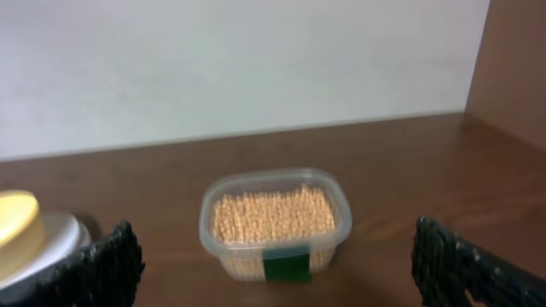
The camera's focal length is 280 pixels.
Prompt: My fingers vs the yellow scoop: how far apart, left to right?
Response: To line the gripper up with the yellow scoop, it needs to move 26.3 cm left.

Prompt: Does the TCP fall short of the yellow scoop after 11 cm along its heading? (Y/N)
Response: Y

